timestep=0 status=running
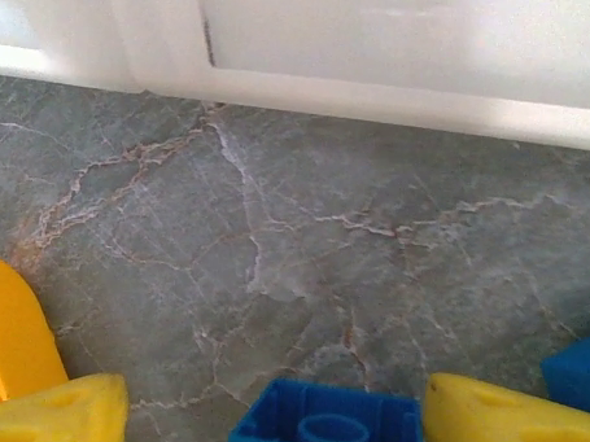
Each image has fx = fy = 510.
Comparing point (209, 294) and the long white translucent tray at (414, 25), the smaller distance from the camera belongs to the long white translucent tray at (414, 25).
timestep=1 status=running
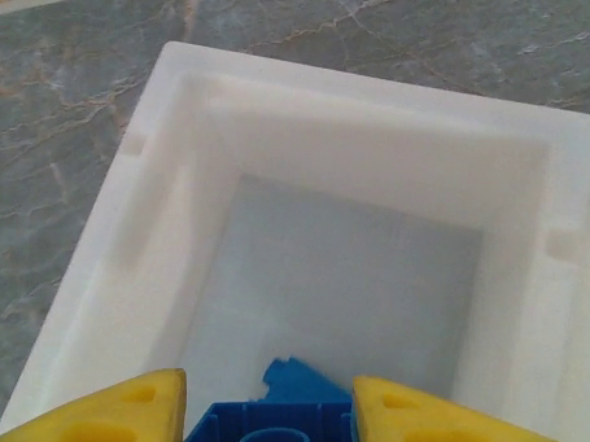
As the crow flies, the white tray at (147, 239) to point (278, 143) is 5.3 cm.
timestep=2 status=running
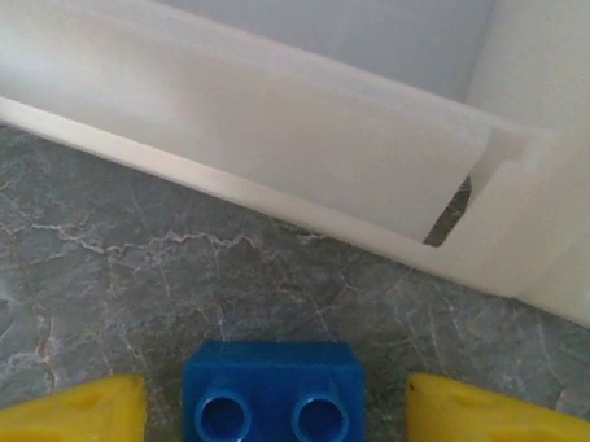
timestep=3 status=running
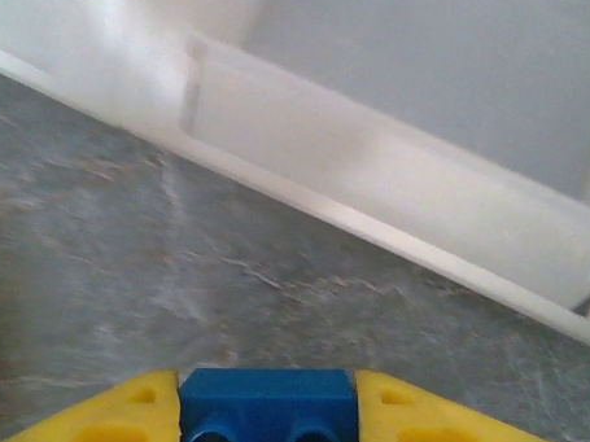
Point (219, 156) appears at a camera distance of 10.6 cm.
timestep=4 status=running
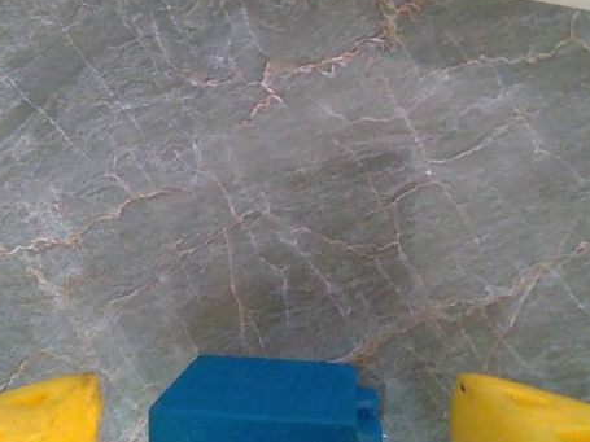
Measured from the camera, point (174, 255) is 12.4 cm away.
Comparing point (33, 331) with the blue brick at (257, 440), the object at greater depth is point (33, 331).
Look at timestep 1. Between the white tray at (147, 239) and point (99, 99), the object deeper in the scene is point (99, 99).
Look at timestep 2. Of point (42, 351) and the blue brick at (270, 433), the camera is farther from point (42, 351).
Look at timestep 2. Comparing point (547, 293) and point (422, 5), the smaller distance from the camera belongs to point (547, 293).
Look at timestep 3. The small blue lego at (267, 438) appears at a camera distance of 8.0 cm.
